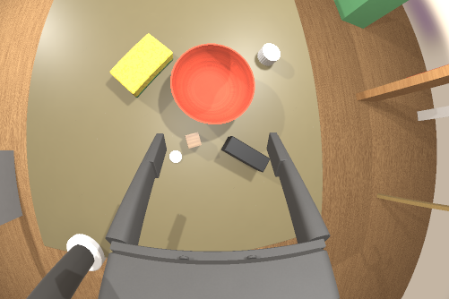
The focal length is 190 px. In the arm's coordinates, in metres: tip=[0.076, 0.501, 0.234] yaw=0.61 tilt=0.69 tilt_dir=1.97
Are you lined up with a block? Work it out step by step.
Block: at (193, 140)
Going straight down, the gripper lands at: (199, 142)
Offset right in the picture: about -0.014 m
Offset up in the picture: about 0.004 m
Picture right, in the arm's axes = (cos(yaw), sin(yaw)) = (cos(0.61), sin(0.61)) = (0.820, 0.573)
Picture up, in the arm's axes = (-sin(yaw), cos(yaw)) = (-0.573, 0.820)
Move = offset right * picture right + offset up * picture up = -0.014 * (0.820, 0.573) + 0.004 * (-0.573, 0.820) = (-0.014, -0.005) m
Target = tip + move = (0.076, 0.501) + (-0.014, -0.005) = (0.062, 0.496) m
Distance to move = sqrt((-0.014)^2 + (-0.005)^2) = 0.015 m
Lined up (within 0.02 m)? 0.015 < 0.02, so yes
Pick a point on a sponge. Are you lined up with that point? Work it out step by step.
Sponge: at (142, 64)
Going straight down, the gripper lands at: (199, 142)
Offset right in the picture: about -0.109 m
Offset up in the picture: about 0.139 m
Picture right, in the arm's axes = (cos(yaw), sin(yaw)) = (cos(0.61), sin(0.61)) = (0.820, 0.573)
Picture up, in the arm's axes = (-sin(yaw), cos(yaw)) = (-0.573, 0.820)
Move = offset right * picture right + offset up * picture up = -0.109 * (0.820, 0.573) + 0.139 * (-0.573, 0.820) = (-0.169, 0.052) m
Target = tip + move = (0.076, 0.501) + (-0.169, 0.052) = (-0.093, 0.553) m
Distance to move = sqrt((-0.169)^2 + 0.052^2) = 0.177 m
Lined up (within 0.02 m)? 0.177 >= 0.02, so no
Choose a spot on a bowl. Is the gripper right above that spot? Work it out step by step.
Bowl: at (212, 83)
Going straight down, the gripper lands at: (199, 142)
Offset right in the picture: about 0.024 m
Offset up in the picture: about 0.113 m
Picture right, in the arm's axes = (cos(yaw), sin(yaw)) = (cos(0.61), sin(0.61)) = (0.820, 0.573)
Picture up, in the arm's axes = (-sin(yaw), cos(yaw)) = (-0.573, 0.820)
Move = offset right * picture right + offset up * picture up = 0.024 * (0.820, 0.573) + 0.113 * (-0.573, 0.820) = (-0.045, 0.106) m
Target = tip + move = (0.076, 0.501) + (-0.045, 0.106) = (0.031, 0.607) m
Distance to move = sqrt((-0.045)^2 + 0.106^2) = 0.115 m
Lined up (within 0.02 m)? 0.115 >= 0.02, so no
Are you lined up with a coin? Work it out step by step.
Coin: at (176, 156)
Going straight down, the gripper lands at: (199, 142)
Offset right in the picture: about -0.044 m
Offset up in the picture: about -0.025 m
Picture right, in the arm's axes = (cos(yaw), sin(yaw)) = (cos(0.61), sin(0.61)) = (0.820, 0.573)
Picture up, in the arm's axes = (-sin(yaw), cos(yaw)) = (-0.573, 0.820)
Move = offset right * picture right + offset up * picture up = -0.044 * (0.820, 0.573) + (-0.025) * (-0.573, 0.820) = (-0.022, -0.046) m
Target = tip + move = (0.076, 0.501) + (-0.022, -0.046) = (0.054, 0.455) m
Distance to move = sqrt((-0.022)^2 + (-0.046)^2) = 0.051 m
Lined up (within 0.02 m)? 0.051 >= 0.02, so no
